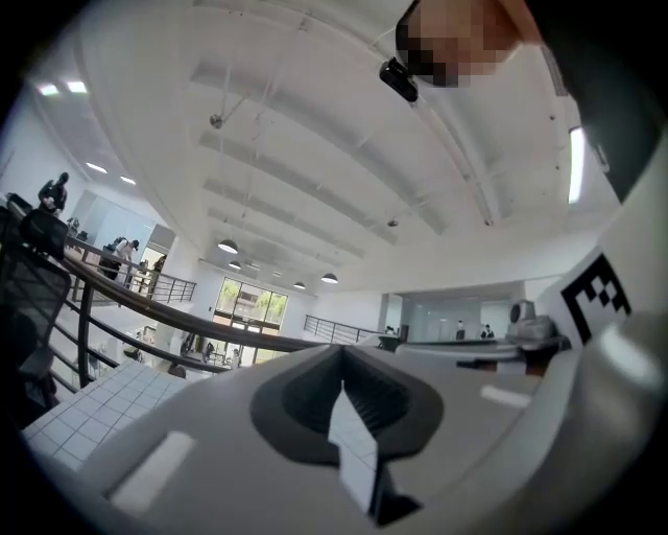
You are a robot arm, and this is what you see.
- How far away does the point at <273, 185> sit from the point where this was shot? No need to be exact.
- ~3.4 m
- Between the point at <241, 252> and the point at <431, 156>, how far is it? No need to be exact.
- ~6.8 m
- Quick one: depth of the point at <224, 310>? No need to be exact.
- ~5.5 m
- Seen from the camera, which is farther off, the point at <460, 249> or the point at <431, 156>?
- the point at <460, 249>
